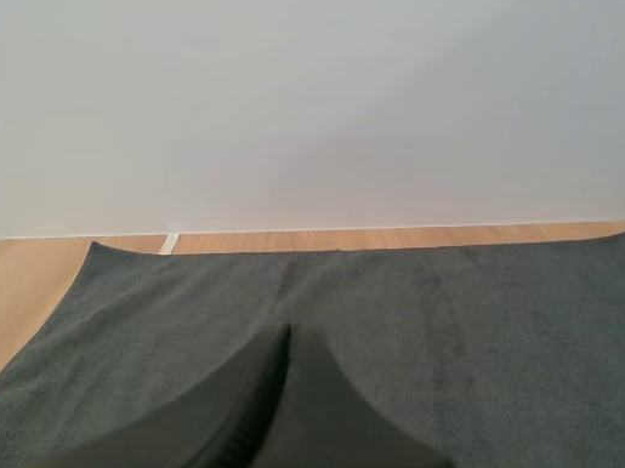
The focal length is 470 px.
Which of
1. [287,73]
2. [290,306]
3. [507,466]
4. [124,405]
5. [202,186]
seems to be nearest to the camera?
[507,466]

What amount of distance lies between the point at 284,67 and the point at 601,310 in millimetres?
335

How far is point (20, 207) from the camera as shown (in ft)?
1.613

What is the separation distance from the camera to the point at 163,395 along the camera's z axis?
0.306 meters

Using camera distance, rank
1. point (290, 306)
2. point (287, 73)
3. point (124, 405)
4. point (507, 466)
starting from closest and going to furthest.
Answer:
1. point (507, 466)
2. point (124, 405)
3. point (290, 306)
4. point (287, 73)

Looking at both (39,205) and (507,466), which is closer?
(507,466)

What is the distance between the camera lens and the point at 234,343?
0.345m

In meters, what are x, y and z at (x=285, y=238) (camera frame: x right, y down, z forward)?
(-0.027, 0.004, 0.485)

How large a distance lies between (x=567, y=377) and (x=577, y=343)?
0.129 feet

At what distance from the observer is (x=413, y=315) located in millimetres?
362

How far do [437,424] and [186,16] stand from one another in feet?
1.209

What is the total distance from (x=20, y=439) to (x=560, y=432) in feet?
1.024

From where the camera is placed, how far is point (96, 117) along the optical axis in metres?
0.444

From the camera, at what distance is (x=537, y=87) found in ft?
1.393

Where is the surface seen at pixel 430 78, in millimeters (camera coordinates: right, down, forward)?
(108, -143, 422)

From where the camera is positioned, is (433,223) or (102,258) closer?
(102,258)

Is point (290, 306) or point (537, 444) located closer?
point (537, 444)

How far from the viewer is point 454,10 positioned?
1.289 feet

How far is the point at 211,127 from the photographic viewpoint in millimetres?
448

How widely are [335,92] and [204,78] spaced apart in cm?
11.8

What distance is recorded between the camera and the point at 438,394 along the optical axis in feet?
0.959

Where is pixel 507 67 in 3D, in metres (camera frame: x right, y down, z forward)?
(0.179, -0.153, 0.416)

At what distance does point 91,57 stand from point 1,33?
0.072 m
